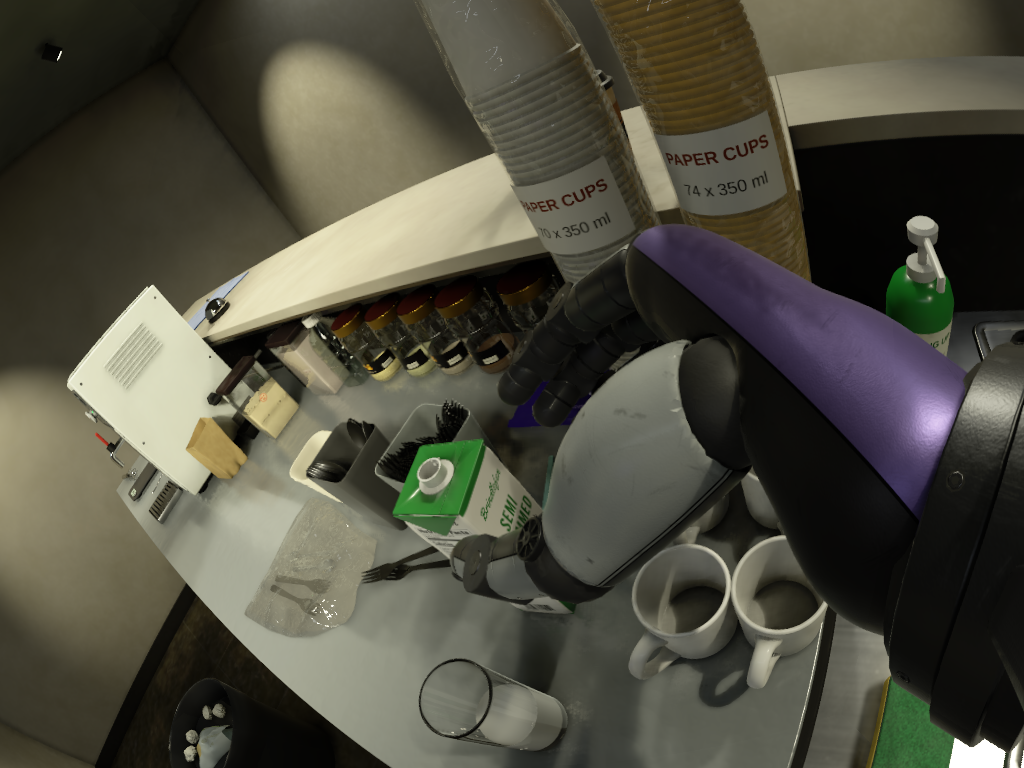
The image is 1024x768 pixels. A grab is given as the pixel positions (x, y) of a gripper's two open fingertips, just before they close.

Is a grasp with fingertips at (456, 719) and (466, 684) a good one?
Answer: No

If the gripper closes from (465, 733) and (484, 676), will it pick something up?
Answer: No

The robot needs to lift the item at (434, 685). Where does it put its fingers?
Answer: [[457, 752], [492, 656]]

